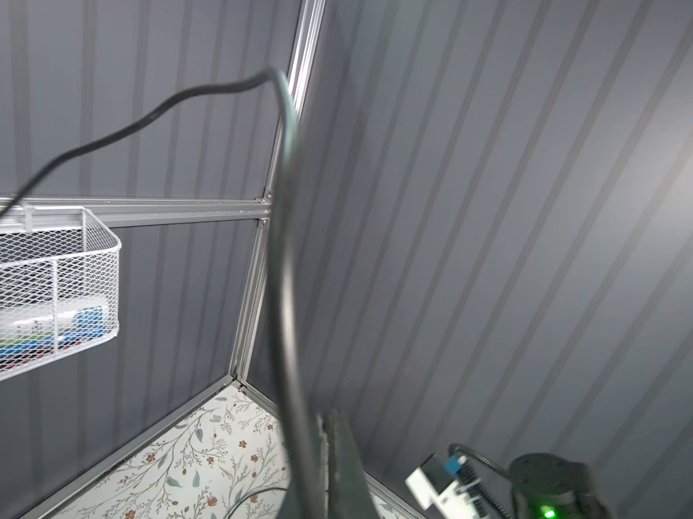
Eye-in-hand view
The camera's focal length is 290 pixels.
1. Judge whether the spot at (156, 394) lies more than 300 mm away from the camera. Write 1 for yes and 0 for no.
1
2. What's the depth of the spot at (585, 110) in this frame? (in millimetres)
450 mm
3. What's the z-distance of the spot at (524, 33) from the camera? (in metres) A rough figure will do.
0.46 m
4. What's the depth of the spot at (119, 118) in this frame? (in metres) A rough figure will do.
0.35 m
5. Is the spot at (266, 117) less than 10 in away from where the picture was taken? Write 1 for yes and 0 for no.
0
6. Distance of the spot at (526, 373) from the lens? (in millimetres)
534 mm
